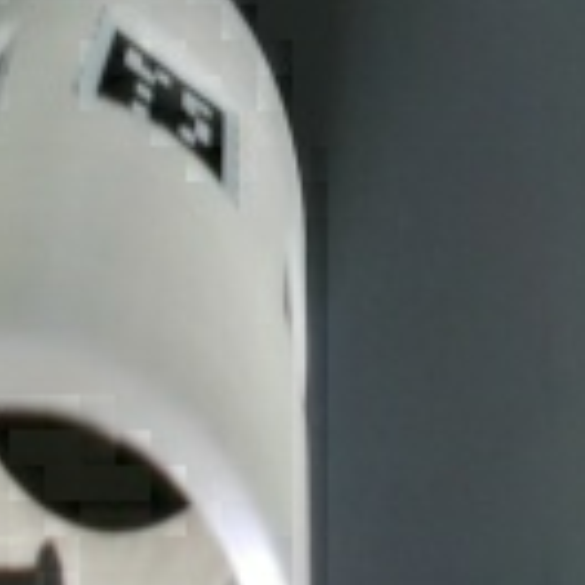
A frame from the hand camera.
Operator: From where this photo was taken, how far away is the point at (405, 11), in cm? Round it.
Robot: 17
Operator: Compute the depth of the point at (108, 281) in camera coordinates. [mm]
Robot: 81
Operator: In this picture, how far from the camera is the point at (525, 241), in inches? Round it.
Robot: 7
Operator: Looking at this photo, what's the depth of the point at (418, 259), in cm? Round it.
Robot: 18
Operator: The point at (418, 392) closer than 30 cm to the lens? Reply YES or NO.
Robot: YES
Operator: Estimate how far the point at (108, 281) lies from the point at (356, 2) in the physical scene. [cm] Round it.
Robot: 10
